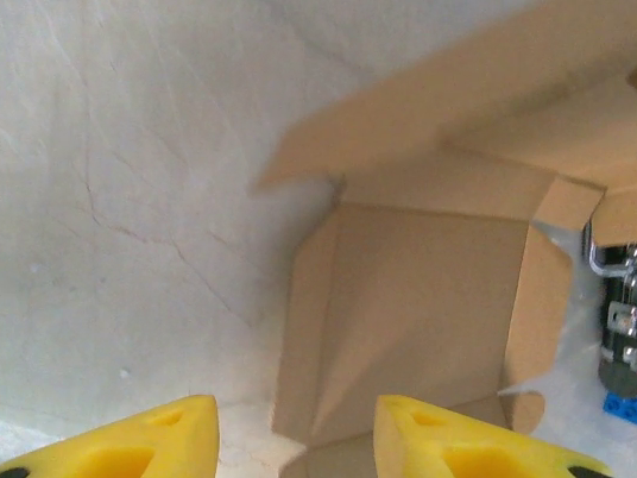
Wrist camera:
the spot at pixel (360, 256) camera range: 10.5 inches
pixel of the box: (420, 302)
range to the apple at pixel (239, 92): not in frame
the spot at pixel (153, 262) camera distance: 7.9 inches
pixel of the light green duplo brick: can't see any light green duplo brick
